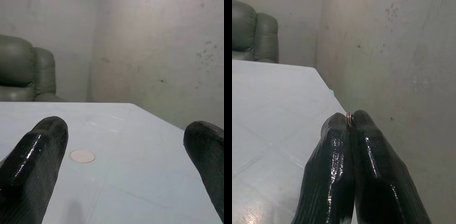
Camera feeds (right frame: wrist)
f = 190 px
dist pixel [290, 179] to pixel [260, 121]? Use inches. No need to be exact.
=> From pixel [290, 179] to pixel [260, 121] it is 7 inches.
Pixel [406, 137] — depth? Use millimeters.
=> The camera sees pixel [406, 137] at a depth of 582 millimeters.
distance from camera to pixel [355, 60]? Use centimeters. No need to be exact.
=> Measured from the camera, pixel [355, 60] is 92 centimeters away.
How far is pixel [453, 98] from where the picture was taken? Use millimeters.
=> Pixel [453, 98] appears at a camera distance of 445 millimeters.
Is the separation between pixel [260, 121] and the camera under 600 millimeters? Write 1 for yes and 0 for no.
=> 1
